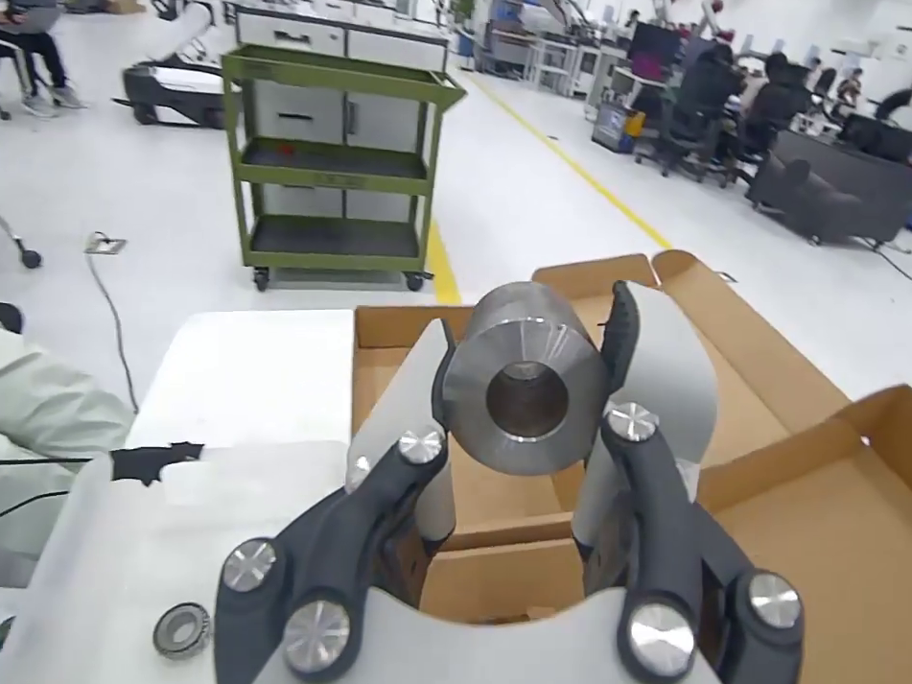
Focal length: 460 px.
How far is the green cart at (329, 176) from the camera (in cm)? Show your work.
Real span ≈ 64.0 cm
Endpoints: (230, 162), (434, 192)
Span in pixels = √((434 - 230)² + (192 - 162)²) = 206 px
Depth = focal length · real span / span in pixels = 460 · 64.0 / 206 = 142.9 cm
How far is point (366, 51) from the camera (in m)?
1.56
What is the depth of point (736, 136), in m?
3.70
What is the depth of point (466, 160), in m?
3.20
